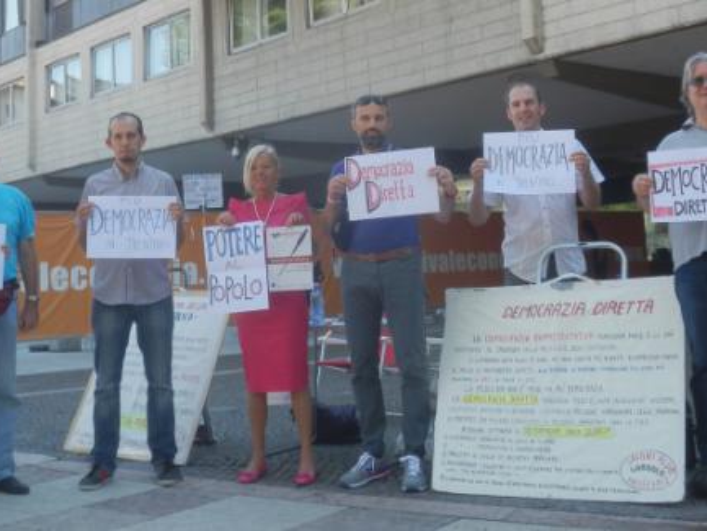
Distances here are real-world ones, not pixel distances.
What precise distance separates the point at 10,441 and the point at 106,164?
21.0 m

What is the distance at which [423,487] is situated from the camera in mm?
4563

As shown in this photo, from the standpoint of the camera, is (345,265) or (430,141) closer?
(345,265)

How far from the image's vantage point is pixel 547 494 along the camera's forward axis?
4196 mm

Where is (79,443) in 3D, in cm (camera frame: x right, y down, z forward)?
(-183, 119, 610)

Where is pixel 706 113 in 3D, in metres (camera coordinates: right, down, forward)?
(1.62, -0.70, 4.19)

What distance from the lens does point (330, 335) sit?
817 centimetres

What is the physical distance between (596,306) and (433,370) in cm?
357

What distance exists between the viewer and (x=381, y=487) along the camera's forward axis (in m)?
4.76

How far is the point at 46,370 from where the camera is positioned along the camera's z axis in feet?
40.3

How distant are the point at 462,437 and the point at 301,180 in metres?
25.8

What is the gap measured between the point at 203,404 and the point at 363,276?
1.51m

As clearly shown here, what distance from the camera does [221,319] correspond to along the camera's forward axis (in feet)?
18.9

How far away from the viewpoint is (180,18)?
22.2 metres

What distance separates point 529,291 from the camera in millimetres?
4524

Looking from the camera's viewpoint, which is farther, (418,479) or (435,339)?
(435,339)

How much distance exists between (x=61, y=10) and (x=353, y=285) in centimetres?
2478

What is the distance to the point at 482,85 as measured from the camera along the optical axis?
1628cm

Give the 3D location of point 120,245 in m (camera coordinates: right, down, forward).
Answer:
(-1.26, -0.11, 4.93)

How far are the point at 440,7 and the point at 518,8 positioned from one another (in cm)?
165

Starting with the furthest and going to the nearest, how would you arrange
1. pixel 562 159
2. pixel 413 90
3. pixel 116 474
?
pixel 413 90, pixel 116 474, pixel 562 159

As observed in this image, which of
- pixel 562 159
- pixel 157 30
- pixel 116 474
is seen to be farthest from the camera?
pixel 157 30

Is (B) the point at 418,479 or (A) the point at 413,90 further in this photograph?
(A) the point at 413,90
